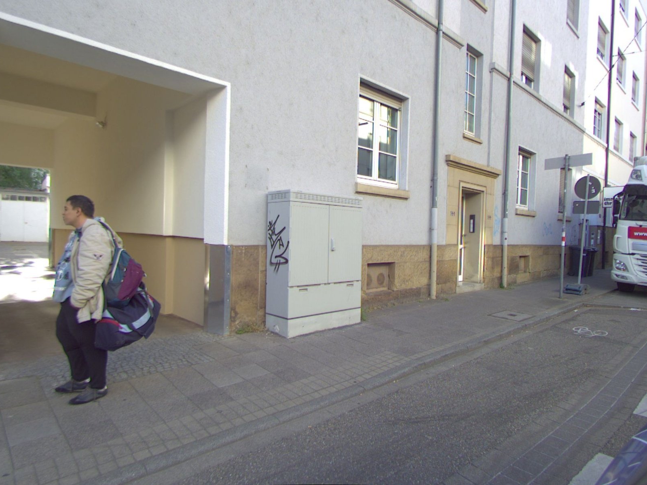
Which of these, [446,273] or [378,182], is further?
[446,273]

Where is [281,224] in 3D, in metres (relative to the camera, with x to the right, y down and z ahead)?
(-0.55, -0.23, 5.27)

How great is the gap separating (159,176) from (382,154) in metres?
4.26

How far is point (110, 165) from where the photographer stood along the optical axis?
26.9ft

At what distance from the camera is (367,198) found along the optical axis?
694 centimetres

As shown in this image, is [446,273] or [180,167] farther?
[446,273]

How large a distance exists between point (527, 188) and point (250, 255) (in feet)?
34.6

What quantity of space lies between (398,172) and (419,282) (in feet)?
7.08

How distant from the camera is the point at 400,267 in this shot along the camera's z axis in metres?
7.63

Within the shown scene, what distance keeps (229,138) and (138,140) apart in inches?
113

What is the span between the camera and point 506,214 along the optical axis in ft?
35.2

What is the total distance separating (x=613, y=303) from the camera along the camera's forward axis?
29.1 feet

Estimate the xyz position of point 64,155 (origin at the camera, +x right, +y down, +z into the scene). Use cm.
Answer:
(-730, -236, 1128)

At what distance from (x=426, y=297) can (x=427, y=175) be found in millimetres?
2402

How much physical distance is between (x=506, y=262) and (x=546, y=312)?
3.46 m

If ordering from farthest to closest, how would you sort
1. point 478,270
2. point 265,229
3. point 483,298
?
1. point 478,270
2. point 483,298
3. point 265,229

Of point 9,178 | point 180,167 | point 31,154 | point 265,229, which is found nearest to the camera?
point 265,229

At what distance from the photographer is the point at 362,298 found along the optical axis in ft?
22.6

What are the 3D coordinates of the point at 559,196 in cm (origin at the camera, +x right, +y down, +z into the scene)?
(812, -152, 1377)

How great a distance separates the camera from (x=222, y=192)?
512cm

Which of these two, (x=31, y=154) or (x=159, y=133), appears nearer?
(x=159, y=133)

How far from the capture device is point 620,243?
10.8 metres

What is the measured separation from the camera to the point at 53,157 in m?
12.4
